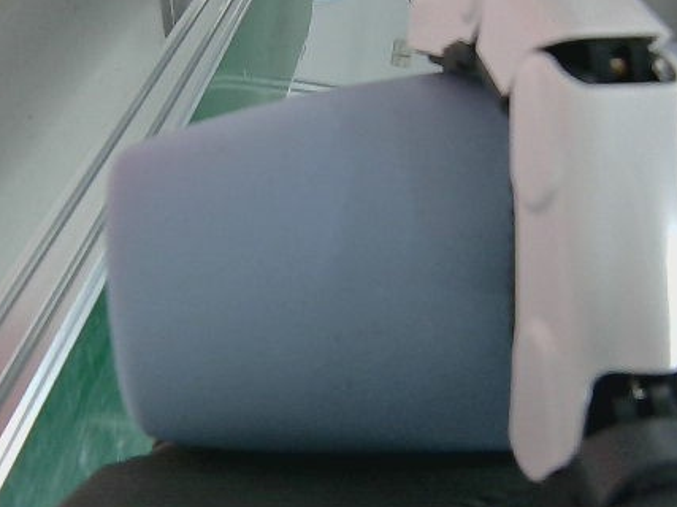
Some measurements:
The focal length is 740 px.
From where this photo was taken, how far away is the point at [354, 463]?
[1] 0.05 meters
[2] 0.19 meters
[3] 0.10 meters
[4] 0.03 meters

[3]

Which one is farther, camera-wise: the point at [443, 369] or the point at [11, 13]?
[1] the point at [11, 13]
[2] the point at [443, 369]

[1]

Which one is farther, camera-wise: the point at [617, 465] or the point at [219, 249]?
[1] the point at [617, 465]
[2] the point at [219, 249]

[2]

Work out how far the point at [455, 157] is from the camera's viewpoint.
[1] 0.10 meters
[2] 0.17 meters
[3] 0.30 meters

[1]

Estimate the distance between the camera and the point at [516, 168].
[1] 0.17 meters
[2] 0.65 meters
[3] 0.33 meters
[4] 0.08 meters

[4]

